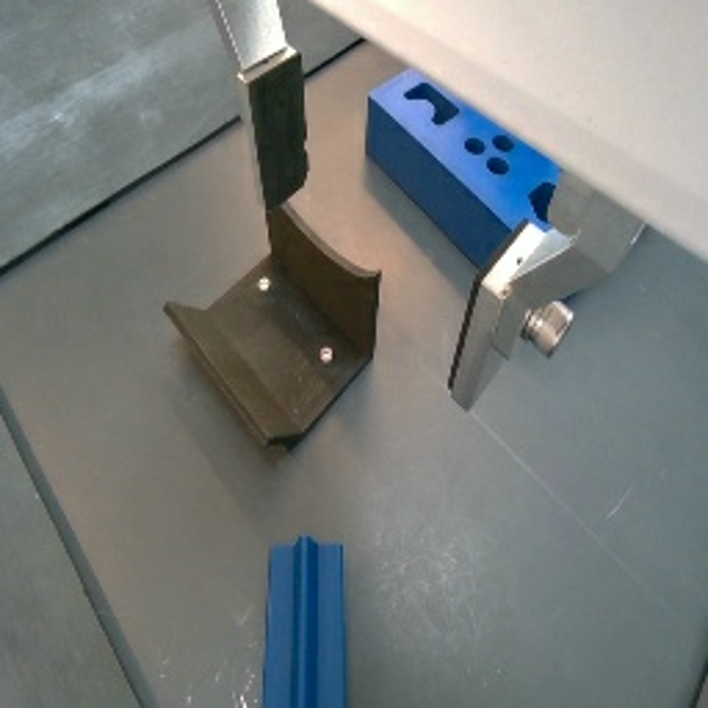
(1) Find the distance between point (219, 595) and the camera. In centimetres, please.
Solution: ~26.8 cm
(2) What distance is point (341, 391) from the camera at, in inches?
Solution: ~12.9 in
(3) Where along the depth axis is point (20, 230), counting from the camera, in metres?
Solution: ~0.381 m
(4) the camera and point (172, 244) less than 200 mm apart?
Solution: nope
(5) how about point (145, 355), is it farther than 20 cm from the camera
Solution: yep
